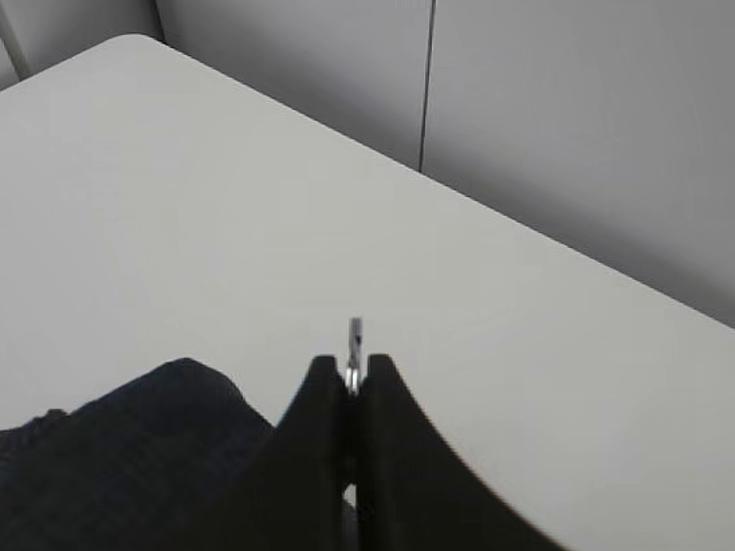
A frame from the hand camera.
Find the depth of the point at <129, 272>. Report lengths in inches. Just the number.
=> 17.5
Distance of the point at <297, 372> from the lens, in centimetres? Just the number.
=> 39.5
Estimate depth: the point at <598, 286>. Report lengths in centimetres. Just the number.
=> 44.6
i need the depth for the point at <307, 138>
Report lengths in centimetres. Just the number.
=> 55.6
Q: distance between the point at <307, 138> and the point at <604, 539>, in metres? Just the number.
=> 0.372
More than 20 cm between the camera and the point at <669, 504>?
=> yes
